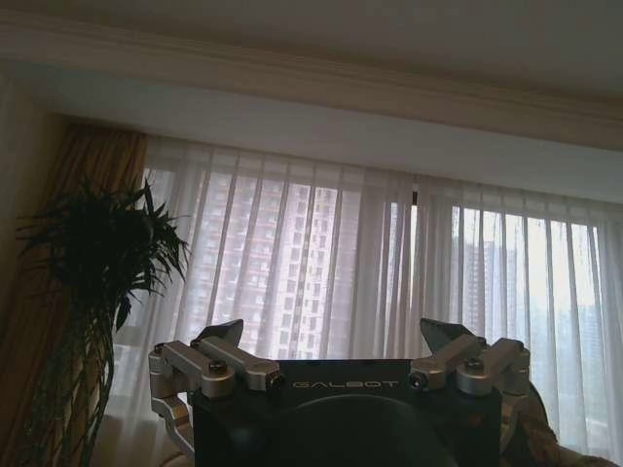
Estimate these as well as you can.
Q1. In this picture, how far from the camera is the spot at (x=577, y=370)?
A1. 8.8 feet

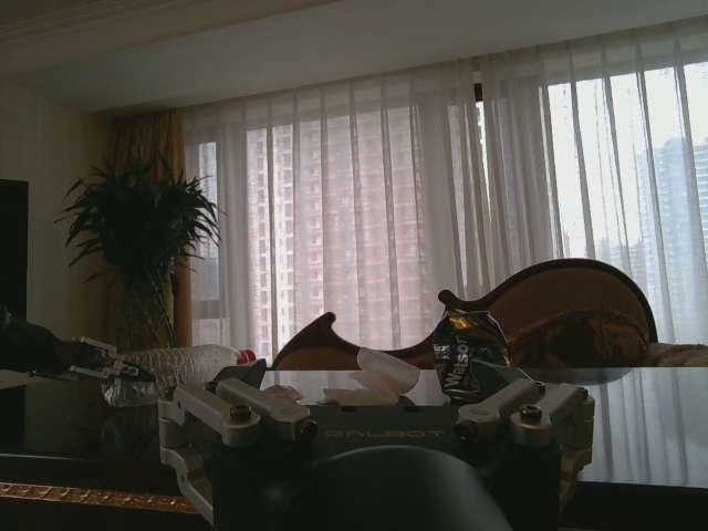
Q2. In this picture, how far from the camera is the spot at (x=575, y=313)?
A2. 5.2 feet

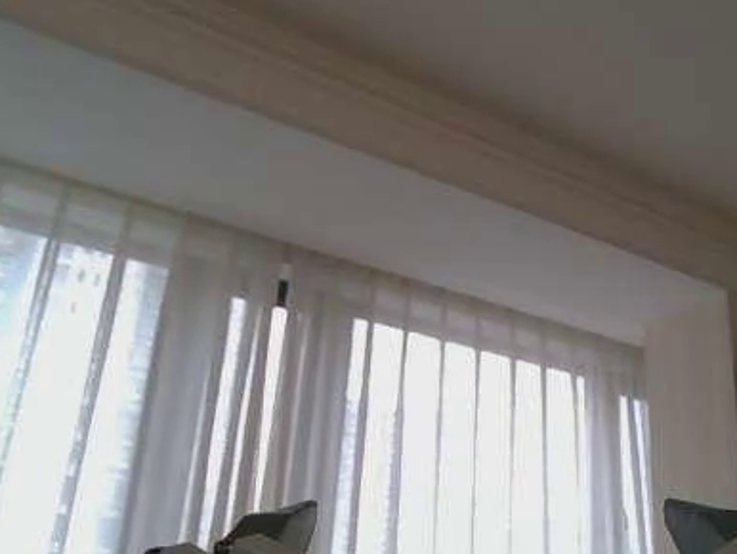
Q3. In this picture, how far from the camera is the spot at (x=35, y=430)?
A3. 7.6 feet

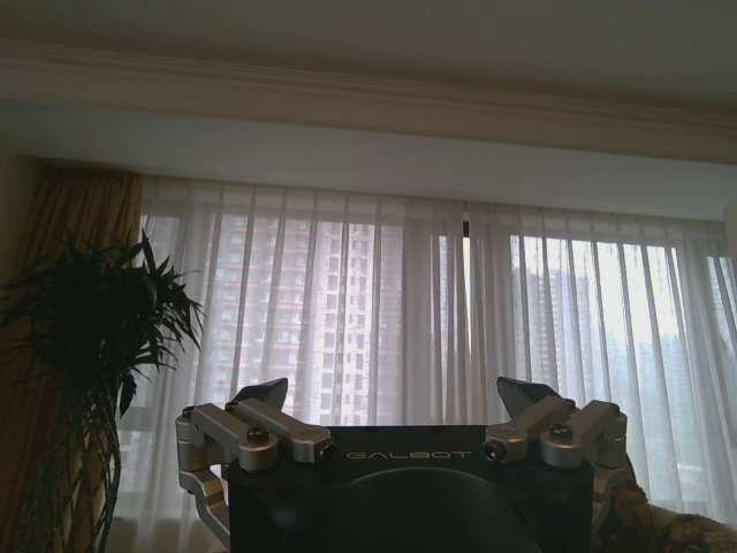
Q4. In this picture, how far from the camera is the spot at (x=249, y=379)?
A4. 8.0 feet

